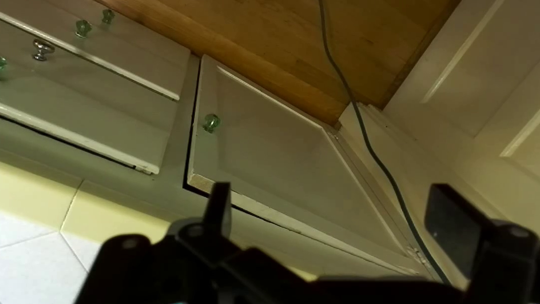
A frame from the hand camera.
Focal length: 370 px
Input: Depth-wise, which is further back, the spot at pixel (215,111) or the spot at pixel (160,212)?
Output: spot at pixel (215,111)
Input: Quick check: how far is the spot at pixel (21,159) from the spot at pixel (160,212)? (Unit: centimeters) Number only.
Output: 14.4
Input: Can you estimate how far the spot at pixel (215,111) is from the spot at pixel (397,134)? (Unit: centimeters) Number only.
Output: 66.1
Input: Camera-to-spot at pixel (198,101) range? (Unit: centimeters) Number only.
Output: 76.8
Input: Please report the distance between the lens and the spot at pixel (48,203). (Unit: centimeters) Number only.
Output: 35.4
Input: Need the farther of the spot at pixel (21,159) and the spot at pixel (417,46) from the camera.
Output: spot at pixel (417,46)
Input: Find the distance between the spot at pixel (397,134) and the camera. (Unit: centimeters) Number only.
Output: 117.8
